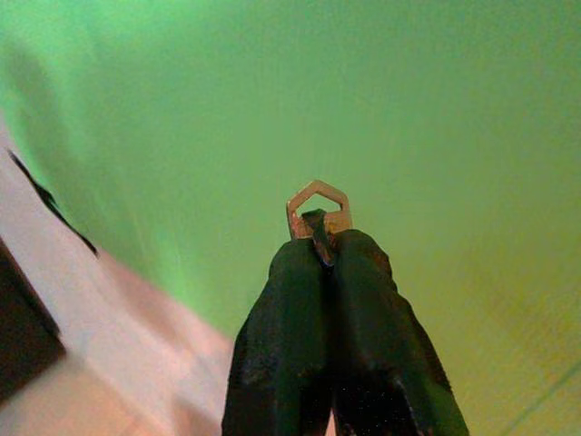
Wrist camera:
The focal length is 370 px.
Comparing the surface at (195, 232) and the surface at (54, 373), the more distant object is the surface at (54, 373).
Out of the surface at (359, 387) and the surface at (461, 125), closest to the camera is the surface at (359, 387).
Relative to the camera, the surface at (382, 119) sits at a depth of 137 mm.
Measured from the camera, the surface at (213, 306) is 303 mm away.
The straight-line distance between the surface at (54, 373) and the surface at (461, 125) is 1051 mm.
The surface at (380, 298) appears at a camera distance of 67 mm.
